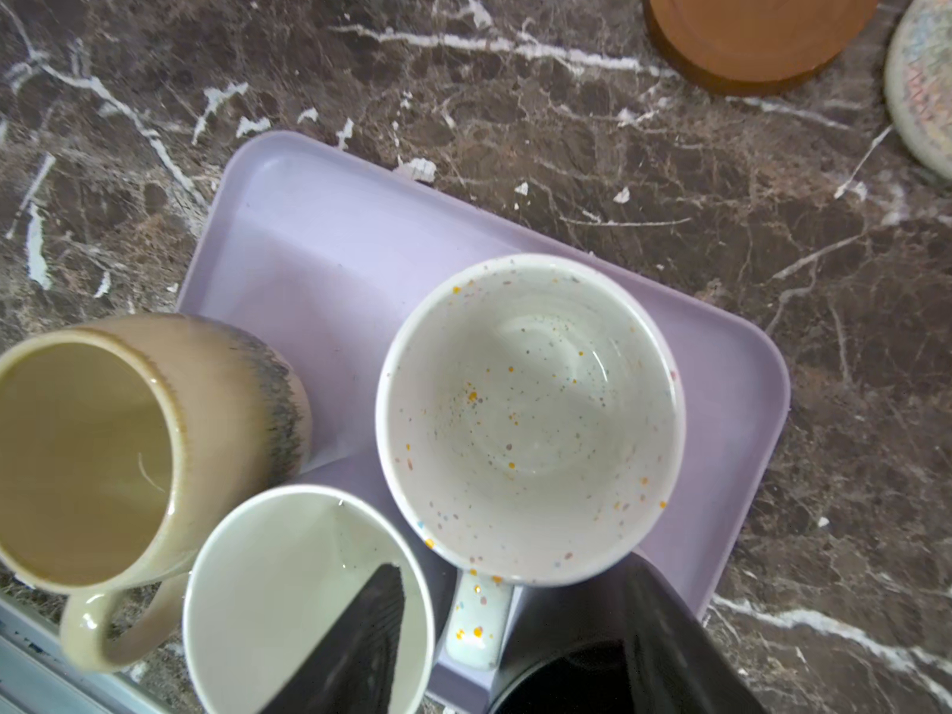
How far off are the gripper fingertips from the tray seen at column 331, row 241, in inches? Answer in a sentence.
The straight-line distance between the gripper tips and the tray seen at column 331, row 241 is 7.6 in.
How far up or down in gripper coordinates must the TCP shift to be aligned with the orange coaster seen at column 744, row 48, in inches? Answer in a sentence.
The up/down move of the end effector in its own frame that lines it up with the orange coaster seen at column 744, row 48 is 4.9 in up.
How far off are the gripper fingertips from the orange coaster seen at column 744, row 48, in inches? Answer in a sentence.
The straight-line distance between the gripper tips and the orange coaster seen at column 744, row 48 is 9.6 in.
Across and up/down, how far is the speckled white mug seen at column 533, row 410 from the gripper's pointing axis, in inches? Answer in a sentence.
In gripper coordinates, pointing the fingers straight at the speckled white mug seen at column 533, row 410 calls for a shift of 0.6 in to the right and 1.1 in down.
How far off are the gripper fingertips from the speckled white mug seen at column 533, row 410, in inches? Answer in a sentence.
The straight-line distance between the gripper tips and the speckled white mug seen at column 533, row 410 is 4.6 in.
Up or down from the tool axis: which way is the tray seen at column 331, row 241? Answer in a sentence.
For pointing at the tray seen at column 331, row 241, the required vertical shift in gripper coordinates is up.
